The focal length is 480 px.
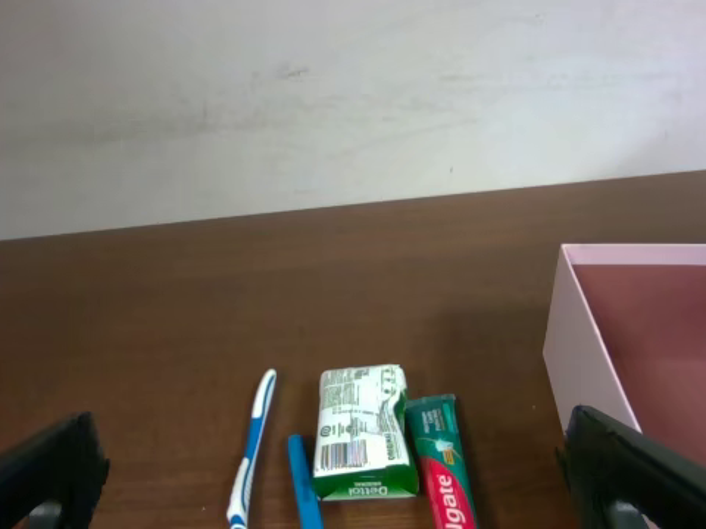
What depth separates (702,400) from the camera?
0.307 meters

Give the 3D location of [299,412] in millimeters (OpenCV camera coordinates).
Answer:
(-37, 101, 325)

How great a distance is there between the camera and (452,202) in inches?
23.85

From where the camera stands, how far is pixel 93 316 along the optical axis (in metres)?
0.445

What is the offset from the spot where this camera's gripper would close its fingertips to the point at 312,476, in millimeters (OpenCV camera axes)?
(-19, 86, 173)

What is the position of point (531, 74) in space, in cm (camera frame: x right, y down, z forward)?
(20.5, -21.9, 55.4)

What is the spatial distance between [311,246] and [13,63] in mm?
391

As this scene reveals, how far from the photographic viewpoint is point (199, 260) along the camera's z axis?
52.5 centimetres

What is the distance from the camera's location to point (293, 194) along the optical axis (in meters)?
0.613

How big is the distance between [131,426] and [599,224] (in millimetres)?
489

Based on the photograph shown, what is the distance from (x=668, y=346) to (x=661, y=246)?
0.077 meters

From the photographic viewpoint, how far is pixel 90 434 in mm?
90

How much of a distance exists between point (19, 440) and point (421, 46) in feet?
1.715

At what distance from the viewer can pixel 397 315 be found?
1.353 ft

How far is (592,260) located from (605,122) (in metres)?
0.364

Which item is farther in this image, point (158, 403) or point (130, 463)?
point (158, 403)

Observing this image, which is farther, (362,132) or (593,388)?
(362,132)

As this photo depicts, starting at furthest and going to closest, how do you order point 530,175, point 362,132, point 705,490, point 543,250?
1. point 530,175
2. point 362,132
3. point 543,250
4. point 705,490

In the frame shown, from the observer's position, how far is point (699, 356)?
33.3cm

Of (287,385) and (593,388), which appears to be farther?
(287,385)

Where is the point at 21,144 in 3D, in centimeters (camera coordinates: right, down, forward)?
(-40.3, -14.6, 56.2)

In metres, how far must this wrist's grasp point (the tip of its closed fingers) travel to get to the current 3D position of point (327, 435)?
0.183

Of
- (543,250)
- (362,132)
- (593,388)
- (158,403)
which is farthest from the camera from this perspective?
(362,132)

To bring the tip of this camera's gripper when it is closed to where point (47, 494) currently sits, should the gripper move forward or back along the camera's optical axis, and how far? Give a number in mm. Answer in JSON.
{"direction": "back", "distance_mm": 19}

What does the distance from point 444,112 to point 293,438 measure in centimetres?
42.6

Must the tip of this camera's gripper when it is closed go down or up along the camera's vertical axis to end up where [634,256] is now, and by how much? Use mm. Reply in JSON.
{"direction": "up", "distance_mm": 39}

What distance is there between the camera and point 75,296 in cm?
48.3
